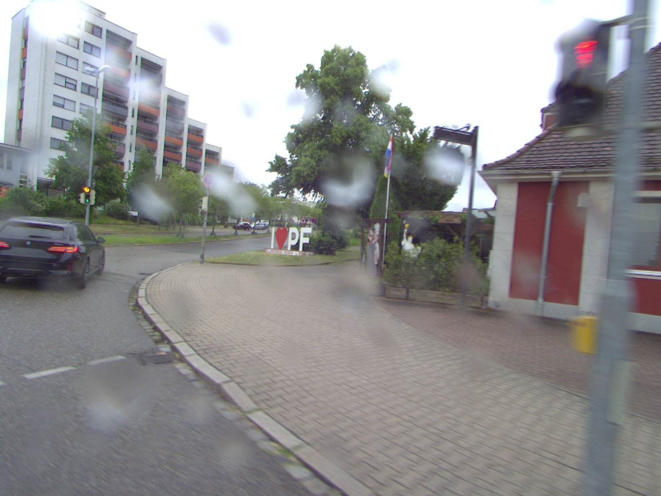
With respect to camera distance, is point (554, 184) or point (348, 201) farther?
point (348, 201)

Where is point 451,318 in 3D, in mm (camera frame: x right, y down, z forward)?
(2583, 1448, 8780)

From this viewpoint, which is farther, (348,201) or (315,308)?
(348,201)

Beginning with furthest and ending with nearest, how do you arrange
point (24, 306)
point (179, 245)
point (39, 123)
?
point (39, 123)
point (179, 245)
point (24, 306)

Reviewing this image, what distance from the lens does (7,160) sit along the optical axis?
160 ft

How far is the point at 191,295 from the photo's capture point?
9531 millimetres

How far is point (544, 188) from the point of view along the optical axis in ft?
32.3

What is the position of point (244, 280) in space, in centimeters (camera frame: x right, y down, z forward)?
(-287, 104, 1350)

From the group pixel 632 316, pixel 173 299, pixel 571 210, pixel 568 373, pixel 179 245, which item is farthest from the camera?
pixel 179 245

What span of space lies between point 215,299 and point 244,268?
8.15 meters

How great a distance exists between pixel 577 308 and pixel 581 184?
268 cm

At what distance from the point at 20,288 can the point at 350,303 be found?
7.07 meters

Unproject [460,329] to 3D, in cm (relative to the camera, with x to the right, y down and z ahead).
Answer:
(244, 148, 772)

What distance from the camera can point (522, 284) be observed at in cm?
996

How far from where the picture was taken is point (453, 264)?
34.1 ft

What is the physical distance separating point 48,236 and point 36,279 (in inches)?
34.0

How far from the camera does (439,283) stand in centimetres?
1051

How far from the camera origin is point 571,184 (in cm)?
960

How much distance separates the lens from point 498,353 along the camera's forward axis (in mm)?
6235

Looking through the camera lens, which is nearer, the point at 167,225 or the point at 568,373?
the point at 568,373

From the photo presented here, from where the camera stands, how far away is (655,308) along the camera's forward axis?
28.7ft

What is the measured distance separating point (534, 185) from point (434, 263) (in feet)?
9.60

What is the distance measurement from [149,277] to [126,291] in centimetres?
288
